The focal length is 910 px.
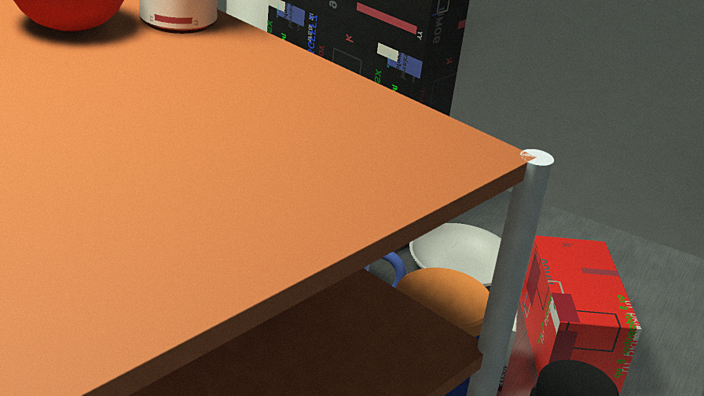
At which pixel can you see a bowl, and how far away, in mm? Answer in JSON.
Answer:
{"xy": [458, 251], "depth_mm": 947}

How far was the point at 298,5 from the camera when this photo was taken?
0.916 meters

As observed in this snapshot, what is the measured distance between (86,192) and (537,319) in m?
0.494

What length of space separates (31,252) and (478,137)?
0.259 m

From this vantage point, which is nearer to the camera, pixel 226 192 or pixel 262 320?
pixel 262 320

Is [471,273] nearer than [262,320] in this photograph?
No

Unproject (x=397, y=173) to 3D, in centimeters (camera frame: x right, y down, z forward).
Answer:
(2.4, -1.3, 48.1)

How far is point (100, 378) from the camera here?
1.075 feet

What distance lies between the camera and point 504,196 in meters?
1.065

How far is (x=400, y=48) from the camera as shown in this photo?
0.841 meters

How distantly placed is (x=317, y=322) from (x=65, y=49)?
23.5 cm

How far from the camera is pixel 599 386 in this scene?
0.648 m

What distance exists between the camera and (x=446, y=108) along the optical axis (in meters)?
0.891

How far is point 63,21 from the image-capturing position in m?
0.576

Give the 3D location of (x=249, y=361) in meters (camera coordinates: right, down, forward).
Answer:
(-0.062, 0.098, 0.551)

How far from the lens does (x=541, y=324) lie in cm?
80.0

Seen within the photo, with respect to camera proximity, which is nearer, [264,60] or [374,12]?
[264,60]

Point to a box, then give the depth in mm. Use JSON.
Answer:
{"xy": [578, 306], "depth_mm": 764}

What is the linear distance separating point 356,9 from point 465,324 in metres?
0.352
